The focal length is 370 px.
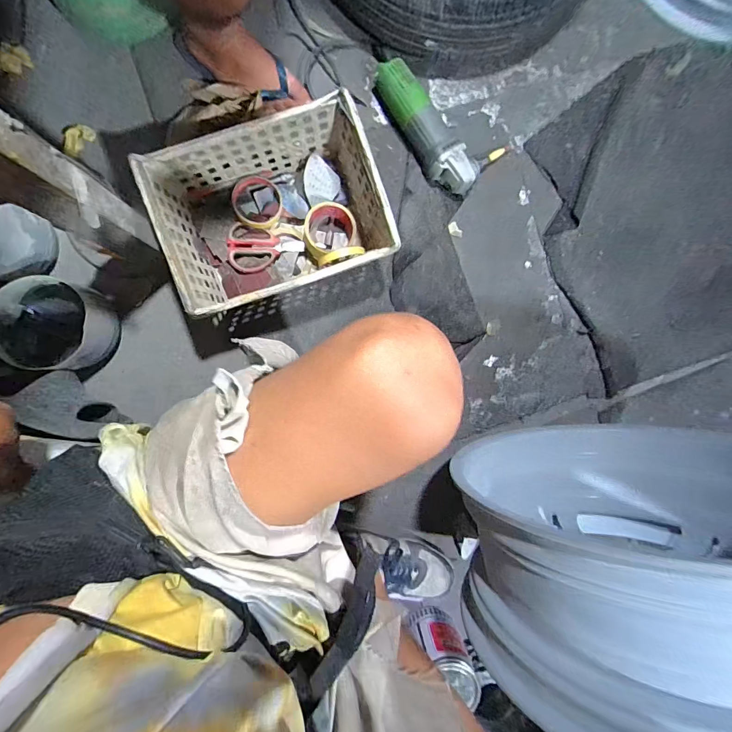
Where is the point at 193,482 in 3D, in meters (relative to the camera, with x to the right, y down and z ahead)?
(-0.126, 0.086, 0.273)

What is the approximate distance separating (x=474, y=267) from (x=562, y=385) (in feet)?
0.890

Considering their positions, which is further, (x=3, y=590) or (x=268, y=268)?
(x=268, y=268)

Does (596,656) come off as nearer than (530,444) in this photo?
Yes

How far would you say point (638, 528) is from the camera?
652 mm

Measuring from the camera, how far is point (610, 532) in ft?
2.305

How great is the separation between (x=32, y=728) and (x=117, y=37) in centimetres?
89.2

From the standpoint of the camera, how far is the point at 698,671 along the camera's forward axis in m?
0.313

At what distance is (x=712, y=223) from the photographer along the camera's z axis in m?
0.693

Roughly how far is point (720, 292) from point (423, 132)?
2.112 feet

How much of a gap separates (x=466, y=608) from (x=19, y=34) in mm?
1177

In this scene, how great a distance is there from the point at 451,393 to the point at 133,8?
0.796 meters

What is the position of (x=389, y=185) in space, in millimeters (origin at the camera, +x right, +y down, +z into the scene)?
(42, -324, 668)

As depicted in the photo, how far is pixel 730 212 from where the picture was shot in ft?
2.246

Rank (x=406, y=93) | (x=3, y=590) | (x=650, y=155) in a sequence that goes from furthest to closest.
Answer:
(x=650, y=155) → (x=406, y=93) → (x=3, y=590)

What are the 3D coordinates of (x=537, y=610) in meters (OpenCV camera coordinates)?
(0.184, 0.262, 0.399)

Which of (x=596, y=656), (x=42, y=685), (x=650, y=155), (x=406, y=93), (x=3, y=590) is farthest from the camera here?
(x=650, y=155)

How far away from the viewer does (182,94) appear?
2.152 ft

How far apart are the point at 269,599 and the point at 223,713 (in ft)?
0.359

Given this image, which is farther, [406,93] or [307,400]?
[406,93]

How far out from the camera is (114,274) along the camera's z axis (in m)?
0.650

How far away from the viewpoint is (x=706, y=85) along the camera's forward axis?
0.680 metres

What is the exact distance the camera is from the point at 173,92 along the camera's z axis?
0.657 metres
